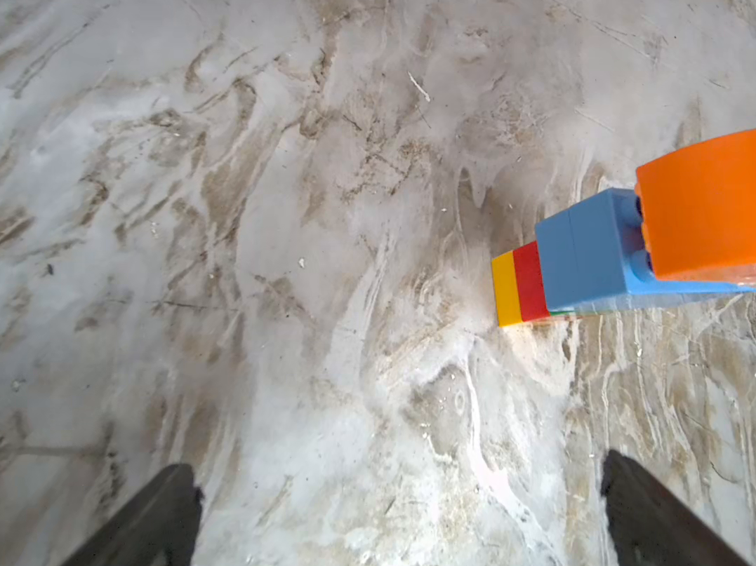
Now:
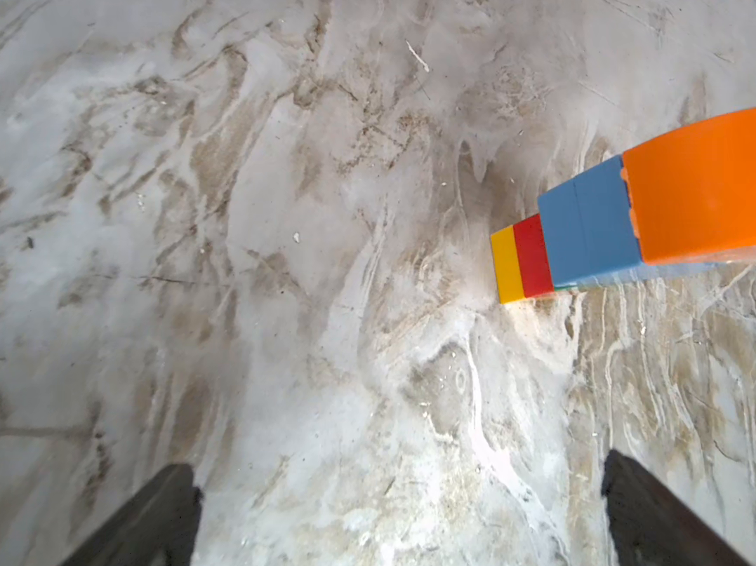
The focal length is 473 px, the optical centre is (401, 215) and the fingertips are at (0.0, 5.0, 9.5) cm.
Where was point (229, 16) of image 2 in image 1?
[240, 51]
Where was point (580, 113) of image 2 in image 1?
[577, 140]
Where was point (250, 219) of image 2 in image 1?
[258, 245]
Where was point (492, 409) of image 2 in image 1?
[490, 430]
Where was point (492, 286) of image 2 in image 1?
[491, 309]
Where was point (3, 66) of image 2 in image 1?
[27, 102]
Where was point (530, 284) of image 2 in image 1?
[527, 308]
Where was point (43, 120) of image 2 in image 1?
[63, 152]
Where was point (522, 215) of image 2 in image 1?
[520, 240]
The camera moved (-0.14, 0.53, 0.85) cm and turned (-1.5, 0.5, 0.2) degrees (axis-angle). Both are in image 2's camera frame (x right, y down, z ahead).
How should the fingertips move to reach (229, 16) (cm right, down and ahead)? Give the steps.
In image 1: (240, 51)
Lens distortion: small, but non-square pixels can throw off triangulation
Depth by eye ≈ 21.0 cm
Right of the camera ≈ -7.6 cm
Down from the camera ≈ -8.3 cm
From the fingertips = (right, down, depth) − fingertips = (-7.6, -8.3, 21.0) − (0.0, 5.0, 9.5) = (-7.6, -13.3, 11.5) cm
Between the fingers? no
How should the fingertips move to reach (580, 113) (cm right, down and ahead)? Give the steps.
In image 1: (577, 140)
Lens distortion: small, but non-square pixels can throw off triangulation
Depth by eye ≈ 27.8 cm
Right of the camera ≈ 10.6 cm
Down from the camera ≈ -5.6 cm
From the fingertips = (right, down, depth) − fingertips = (10.6, -5.6, 27.8) − (0.0, 5.0, 9.5) = (10.6, -10.6, 18.3) cm
Between the fingers? no
